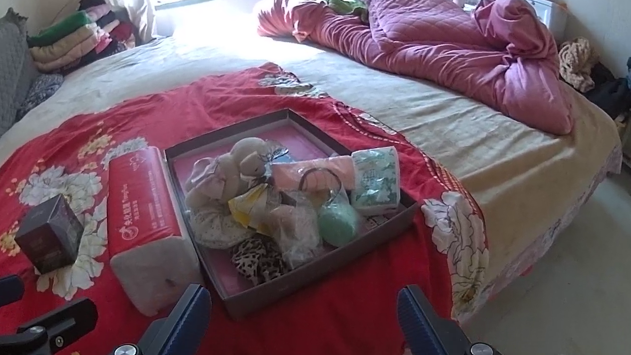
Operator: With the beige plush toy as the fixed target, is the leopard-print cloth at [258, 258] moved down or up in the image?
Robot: up
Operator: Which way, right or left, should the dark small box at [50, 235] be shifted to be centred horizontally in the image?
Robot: right
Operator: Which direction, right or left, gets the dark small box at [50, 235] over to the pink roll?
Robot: right
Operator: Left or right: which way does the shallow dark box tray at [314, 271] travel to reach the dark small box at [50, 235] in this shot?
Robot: left
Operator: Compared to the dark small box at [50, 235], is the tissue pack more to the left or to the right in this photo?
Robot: right
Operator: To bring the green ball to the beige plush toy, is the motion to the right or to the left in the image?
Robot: left
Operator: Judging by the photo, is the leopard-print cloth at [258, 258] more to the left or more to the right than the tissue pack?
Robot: left
